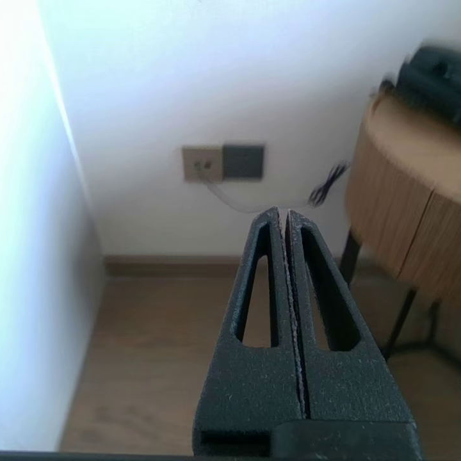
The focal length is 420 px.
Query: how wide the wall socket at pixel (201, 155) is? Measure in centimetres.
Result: 8.9 cm
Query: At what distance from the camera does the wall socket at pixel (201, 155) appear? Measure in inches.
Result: 36.0 in
